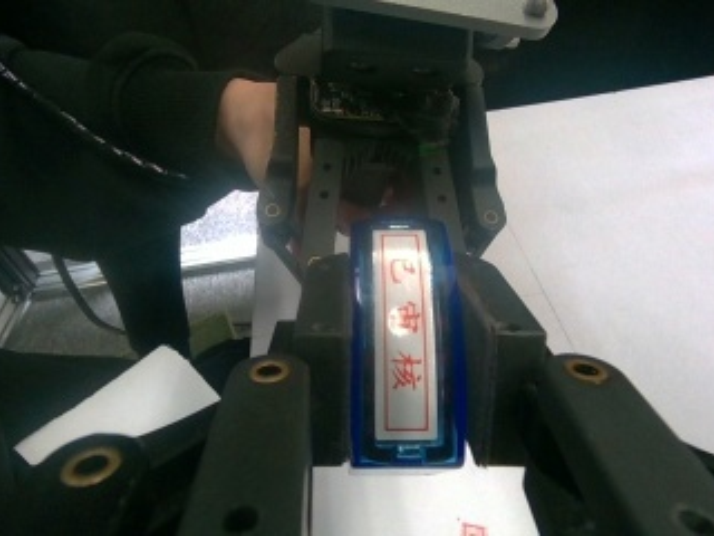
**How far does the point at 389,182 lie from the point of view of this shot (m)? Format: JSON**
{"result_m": 0.182}

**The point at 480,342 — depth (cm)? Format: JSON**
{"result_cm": 7.9}

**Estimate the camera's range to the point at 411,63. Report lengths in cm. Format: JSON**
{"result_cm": 13.7}

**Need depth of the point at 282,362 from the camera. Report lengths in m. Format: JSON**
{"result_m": 0.070}

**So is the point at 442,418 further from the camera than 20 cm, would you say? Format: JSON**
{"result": false}

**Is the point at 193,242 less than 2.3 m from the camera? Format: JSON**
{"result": true}

